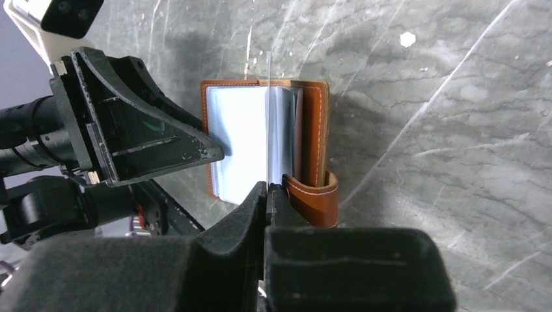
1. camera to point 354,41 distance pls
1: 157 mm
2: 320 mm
1
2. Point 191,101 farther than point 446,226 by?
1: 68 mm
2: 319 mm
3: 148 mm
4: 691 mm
3
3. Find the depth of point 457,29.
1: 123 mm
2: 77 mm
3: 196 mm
1
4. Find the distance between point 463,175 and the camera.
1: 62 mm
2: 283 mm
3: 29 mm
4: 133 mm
4
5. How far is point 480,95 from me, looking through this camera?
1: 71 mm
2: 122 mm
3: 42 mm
2
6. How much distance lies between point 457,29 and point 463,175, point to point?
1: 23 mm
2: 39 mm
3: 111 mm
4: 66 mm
4
